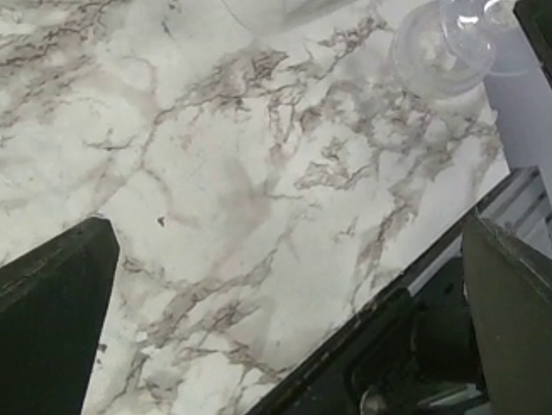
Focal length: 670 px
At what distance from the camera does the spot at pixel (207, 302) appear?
42.8 cm
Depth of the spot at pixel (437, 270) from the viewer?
60.6 cm
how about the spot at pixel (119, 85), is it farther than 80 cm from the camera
no
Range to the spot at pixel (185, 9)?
43.3 cm
